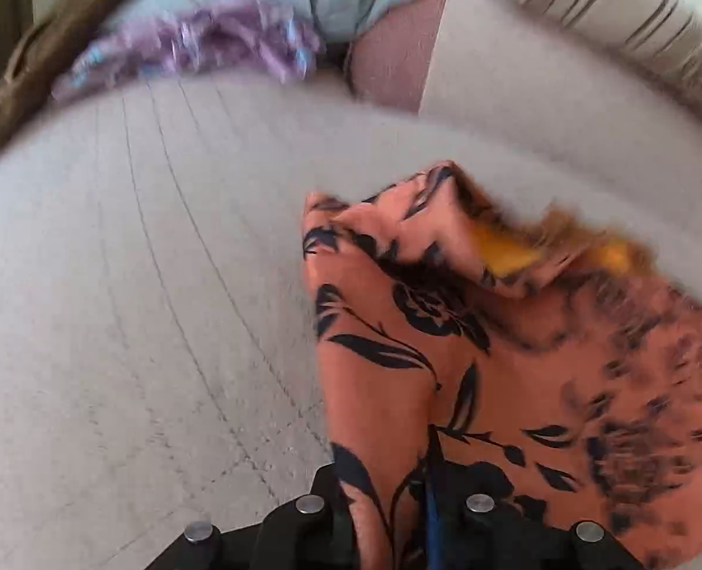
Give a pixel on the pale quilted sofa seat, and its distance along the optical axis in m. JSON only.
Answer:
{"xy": [95, 321], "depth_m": 0.179}

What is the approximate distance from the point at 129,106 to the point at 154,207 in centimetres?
22.7

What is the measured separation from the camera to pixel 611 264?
0.780ft

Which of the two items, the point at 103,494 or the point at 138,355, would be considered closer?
the point at 103,494

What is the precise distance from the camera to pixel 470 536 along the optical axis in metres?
0.061

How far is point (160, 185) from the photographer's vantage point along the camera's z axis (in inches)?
10.30

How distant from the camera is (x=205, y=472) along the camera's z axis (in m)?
0.142

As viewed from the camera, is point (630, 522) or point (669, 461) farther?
point (669, 461)

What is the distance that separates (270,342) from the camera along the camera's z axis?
19.1 cm

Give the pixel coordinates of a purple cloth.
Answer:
(201, 43)

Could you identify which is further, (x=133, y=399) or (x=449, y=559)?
(x=133, y=399)

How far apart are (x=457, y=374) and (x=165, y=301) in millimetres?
169

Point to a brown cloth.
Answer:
[36,73]

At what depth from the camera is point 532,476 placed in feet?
0.421

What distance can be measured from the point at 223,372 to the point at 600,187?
55.3 centimetres

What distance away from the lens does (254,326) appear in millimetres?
197

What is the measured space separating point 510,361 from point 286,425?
11.7cm

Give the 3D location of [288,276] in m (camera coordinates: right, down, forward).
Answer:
(-0.039, -0.006, 0.223)

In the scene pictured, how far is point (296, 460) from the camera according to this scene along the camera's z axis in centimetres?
15.1

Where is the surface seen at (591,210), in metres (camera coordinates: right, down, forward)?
(0.298, -0.107, 0.376)

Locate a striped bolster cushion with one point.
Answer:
[684, 55]
